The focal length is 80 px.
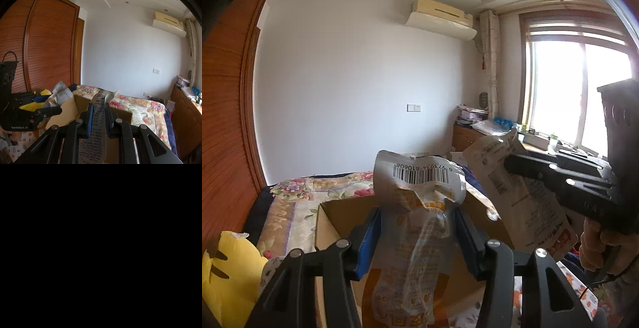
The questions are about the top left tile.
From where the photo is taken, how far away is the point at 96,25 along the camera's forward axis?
5.724 feet

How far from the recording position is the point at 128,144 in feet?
0.147

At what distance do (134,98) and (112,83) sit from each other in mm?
991

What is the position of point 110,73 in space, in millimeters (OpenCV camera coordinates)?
(248, -219, 1985)

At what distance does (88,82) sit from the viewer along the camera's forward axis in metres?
2.330

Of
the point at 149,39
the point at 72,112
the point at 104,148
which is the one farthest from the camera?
the point at 149,39

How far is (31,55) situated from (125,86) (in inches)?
75.38

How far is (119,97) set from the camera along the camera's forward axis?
3.739 ft

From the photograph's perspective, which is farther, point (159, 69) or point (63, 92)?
point (159, 69)

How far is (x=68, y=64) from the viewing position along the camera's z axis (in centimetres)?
106.4

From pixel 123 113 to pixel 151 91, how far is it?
1.753 meters

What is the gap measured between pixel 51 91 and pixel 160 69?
208.4cm

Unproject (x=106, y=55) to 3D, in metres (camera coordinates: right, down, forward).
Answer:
(0.145, -0.654, 1.896)

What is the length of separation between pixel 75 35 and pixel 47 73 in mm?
688

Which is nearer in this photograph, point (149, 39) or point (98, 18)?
point (149, 39)

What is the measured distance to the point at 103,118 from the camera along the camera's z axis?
0.101 meters

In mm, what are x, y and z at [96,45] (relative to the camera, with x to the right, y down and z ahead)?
(-114, -931, 1927)

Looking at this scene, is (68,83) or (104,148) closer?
(104,148)

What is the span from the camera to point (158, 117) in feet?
2.410

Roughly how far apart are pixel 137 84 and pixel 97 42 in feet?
4.688

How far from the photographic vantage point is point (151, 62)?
4.949 ft

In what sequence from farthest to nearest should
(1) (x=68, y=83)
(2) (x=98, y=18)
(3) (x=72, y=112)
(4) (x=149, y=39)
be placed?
1. (2) (x=98, y=18)
2. (4) (x=149, y=39)
3. (1) (x=68, y=83)
4. (3) (x=72, y=112)

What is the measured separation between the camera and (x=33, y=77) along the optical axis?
61.1cm
